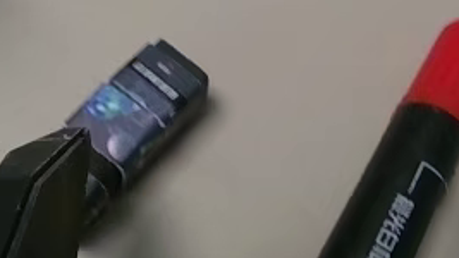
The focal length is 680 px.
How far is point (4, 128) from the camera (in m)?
0.150
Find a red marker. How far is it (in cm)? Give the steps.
Position in the image: (391, 227)
Edge pixels: (344, 209), (418, 248)
Size in pixels = sqrt((418 - 344)^2 + (248 - 209)^2) = 84 px
Real size ≈ 1.7 cm
Distance from the camera = focal length * real size / size in pixels = 680 * 1.7 / 84 = 13.8 cm
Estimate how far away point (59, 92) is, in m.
0.156
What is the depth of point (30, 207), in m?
0.093
